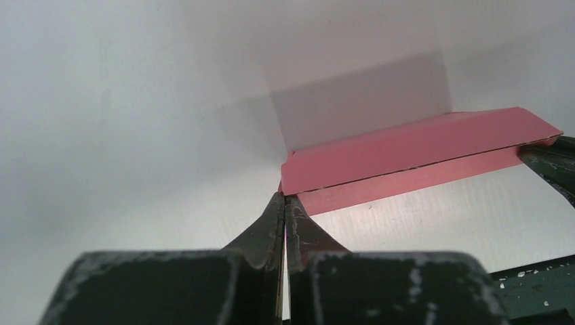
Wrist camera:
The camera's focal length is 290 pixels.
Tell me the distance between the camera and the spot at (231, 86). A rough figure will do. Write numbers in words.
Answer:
Twenty-three centimetres.
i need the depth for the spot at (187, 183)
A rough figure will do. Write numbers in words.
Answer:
Twenty-five centimetres.
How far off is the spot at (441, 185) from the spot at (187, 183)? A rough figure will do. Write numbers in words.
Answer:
Twenty-one centimetres.
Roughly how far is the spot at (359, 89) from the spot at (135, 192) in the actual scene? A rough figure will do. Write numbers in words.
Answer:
Twenty centimetres.
